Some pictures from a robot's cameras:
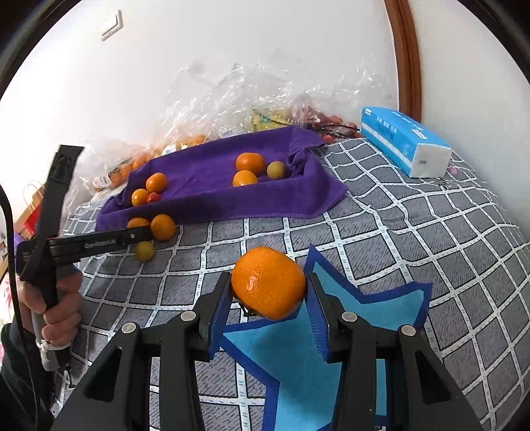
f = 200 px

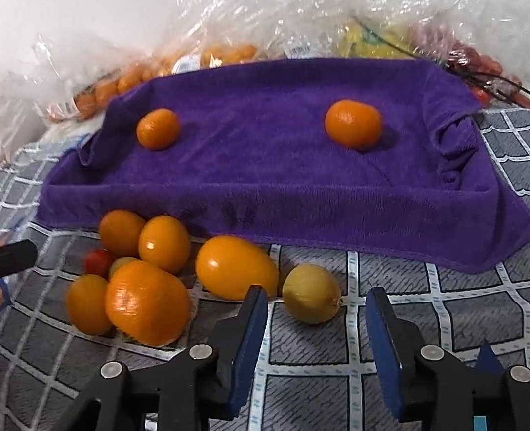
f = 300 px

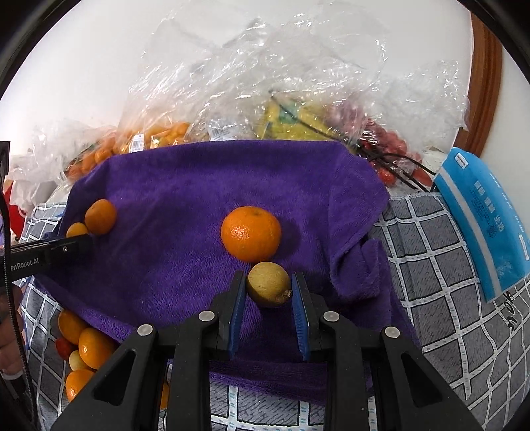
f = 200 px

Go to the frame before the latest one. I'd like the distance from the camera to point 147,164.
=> Estimated at 10.2in.
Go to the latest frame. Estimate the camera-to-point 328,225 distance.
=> 6.1in.
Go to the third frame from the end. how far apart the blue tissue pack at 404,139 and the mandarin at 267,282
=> The distance is about 10.2in.
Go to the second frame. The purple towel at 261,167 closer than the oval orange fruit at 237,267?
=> no
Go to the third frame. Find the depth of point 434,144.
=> Close to 11.1in.
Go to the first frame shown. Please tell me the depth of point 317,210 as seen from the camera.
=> The depth is 8.3in.
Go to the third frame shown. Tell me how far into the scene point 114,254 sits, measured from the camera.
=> It's roughly 6.1in from the lens.
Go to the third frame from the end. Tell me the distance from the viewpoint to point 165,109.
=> Roughly 15.6in.
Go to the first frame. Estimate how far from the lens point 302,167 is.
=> Point 302,167 sits about 9.4in away.
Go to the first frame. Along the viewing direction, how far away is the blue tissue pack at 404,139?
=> Close to 8.4in.
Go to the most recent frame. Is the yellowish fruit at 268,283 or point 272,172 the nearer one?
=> the yellowish fruit at 268,283
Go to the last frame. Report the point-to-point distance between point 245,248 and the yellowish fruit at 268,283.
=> Looks like 1.3in.
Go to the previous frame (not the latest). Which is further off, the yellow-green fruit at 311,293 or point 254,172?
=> point 254,172
